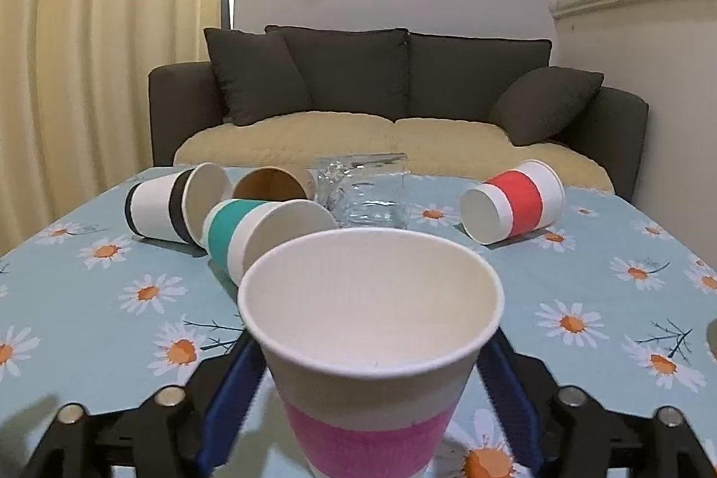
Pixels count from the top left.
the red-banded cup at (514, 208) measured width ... 6 cm.
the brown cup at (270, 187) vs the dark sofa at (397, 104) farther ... The dark sofa.
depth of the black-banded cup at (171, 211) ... 27 cm.
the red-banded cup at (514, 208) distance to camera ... 31 cm.
